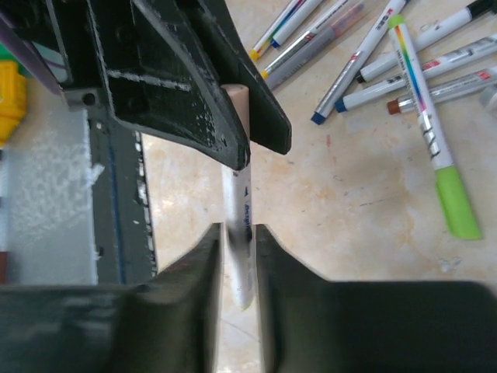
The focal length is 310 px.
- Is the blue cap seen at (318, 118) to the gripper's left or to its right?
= right
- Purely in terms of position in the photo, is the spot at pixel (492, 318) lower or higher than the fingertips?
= lower
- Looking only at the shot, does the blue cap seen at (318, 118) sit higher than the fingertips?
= yes
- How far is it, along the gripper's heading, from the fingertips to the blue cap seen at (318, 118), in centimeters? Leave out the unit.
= 10.9
